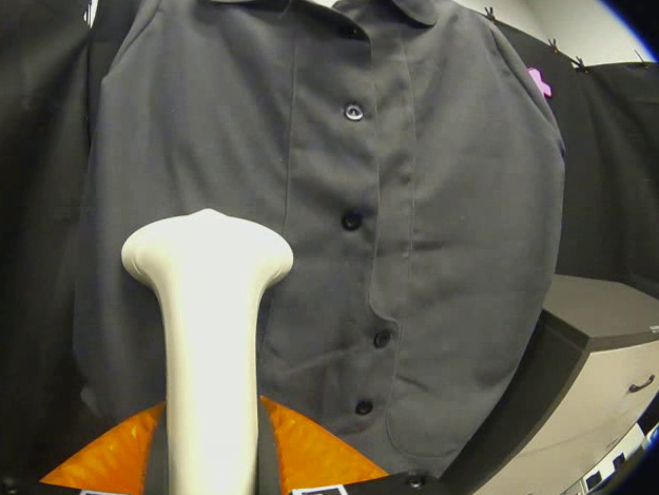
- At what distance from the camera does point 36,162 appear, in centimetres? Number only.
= 60.4
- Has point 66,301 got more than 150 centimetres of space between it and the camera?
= No.
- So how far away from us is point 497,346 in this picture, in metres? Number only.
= 0.299
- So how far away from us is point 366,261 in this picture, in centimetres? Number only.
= 27.4
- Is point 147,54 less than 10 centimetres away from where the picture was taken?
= No.
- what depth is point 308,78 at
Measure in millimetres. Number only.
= 263
